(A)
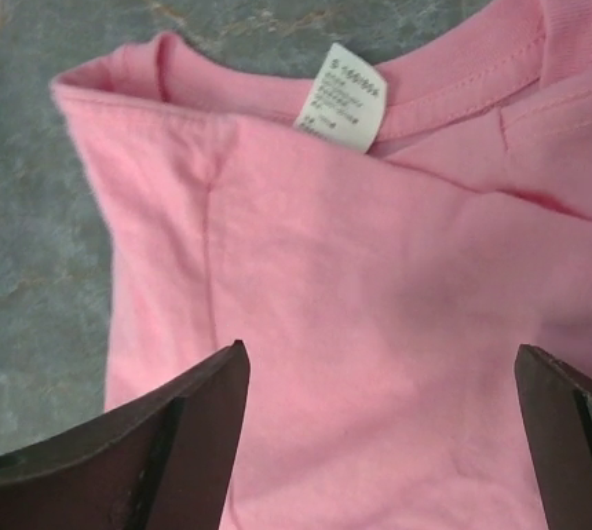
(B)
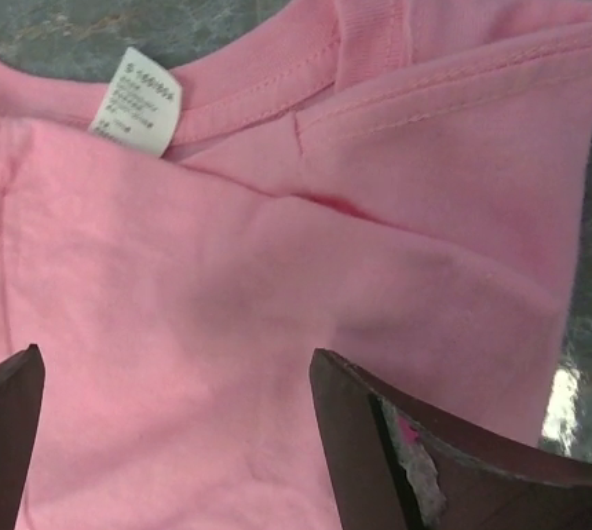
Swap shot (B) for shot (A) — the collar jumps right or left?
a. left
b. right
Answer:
b
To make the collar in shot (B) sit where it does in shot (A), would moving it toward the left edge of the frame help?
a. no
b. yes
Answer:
a
